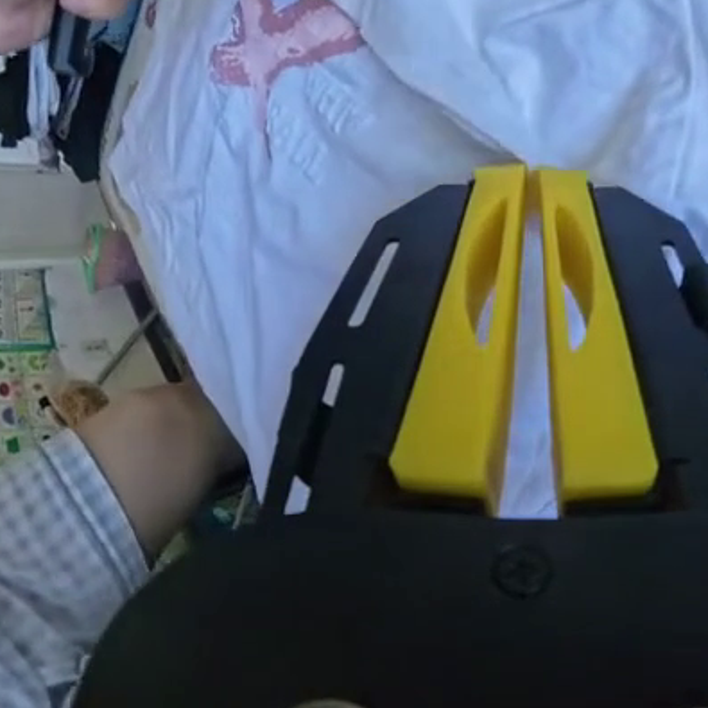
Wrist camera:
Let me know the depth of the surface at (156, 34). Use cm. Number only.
49.7
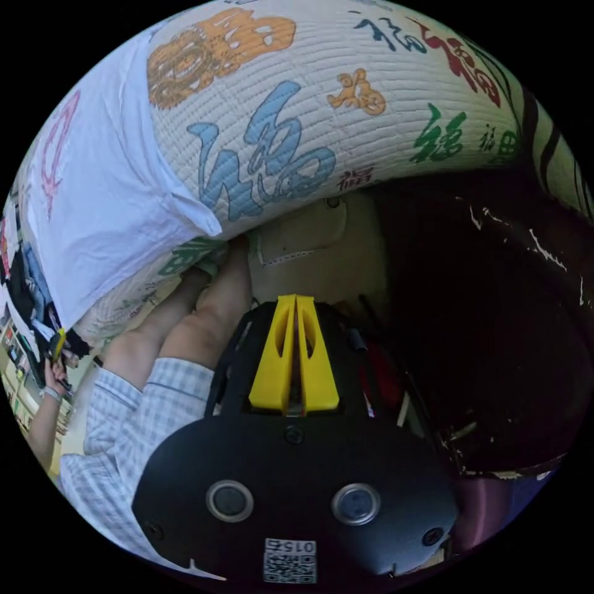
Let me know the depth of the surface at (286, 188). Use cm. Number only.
17.0
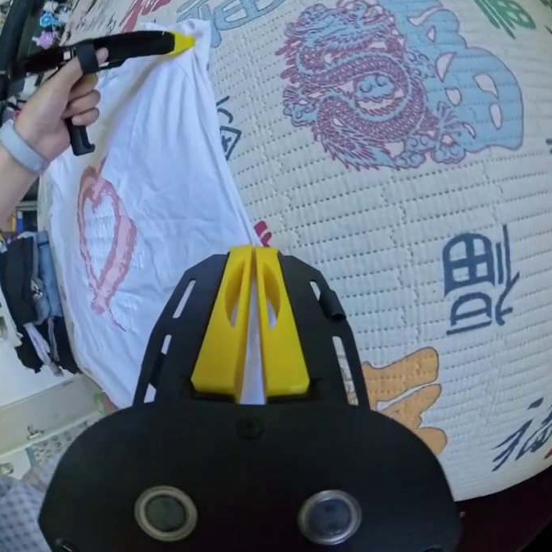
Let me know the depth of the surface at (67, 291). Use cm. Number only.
43.2
